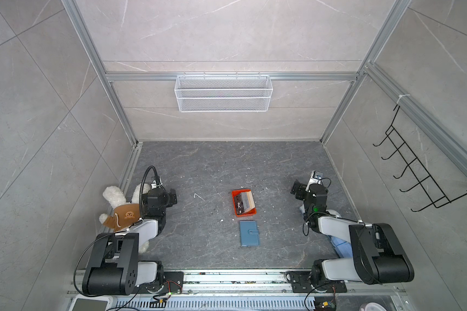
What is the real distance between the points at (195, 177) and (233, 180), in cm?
20.7
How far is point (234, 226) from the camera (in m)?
0.893
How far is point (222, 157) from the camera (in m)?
1.151
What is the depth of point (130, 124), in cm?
116.0
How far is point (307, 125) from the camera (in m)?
1.194
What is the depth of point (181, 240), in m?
0.853
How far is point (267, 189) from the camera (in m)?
1.013
